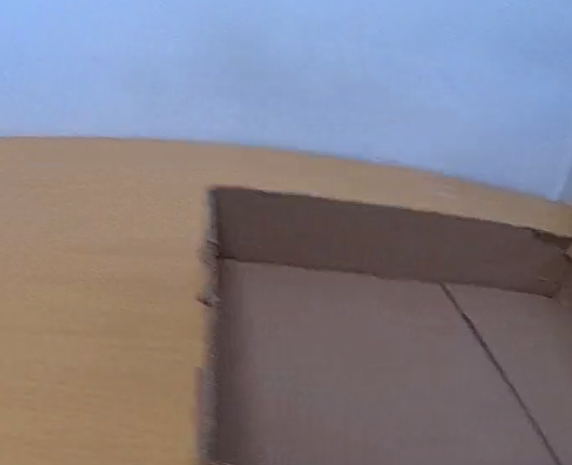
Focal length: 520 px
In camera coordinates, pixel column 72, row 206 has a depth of 0.597 m.
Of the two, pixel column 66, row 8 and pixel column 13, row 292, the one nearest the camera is pixel column 13, row 292.
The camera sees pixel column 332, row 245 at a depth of 0.523 m.
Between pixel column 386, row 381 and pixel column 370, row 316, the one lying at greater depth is pixel column 370, row 316.
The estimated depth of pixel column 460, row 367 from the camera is 0.410 m.
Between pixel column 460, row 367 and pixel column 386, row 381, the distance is 0.079 m.
